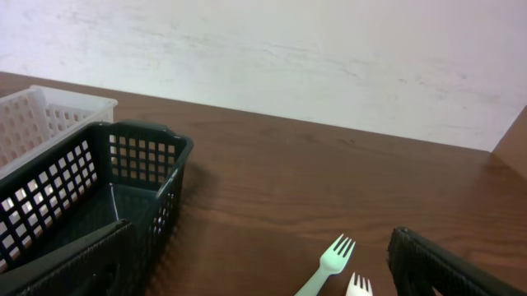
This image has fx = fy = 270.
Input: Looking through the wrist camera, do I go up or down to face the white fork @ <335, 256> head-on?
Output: Looks like down.
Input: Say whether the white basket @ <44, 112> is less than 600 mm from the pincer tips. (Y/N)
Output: Y
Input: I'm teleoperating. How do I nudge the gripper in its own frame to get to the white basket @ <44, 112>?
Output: Shift 298 mm left, 36 mm down and 276 mm forward.
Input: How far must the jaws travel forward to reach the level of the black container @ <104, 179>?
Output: 211 mm forward.
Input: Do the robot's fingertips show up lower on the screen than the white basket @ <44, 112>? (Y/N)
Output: Y.
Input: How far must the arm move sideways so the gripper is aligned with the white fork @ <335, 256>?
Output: From here, 82 mm right.
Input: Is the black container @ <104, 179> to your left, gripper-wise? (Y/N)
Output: Y
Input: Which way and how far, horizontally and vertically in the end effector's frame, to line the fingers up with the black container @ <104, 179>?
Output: It's 196 mm left and 104 mm down.
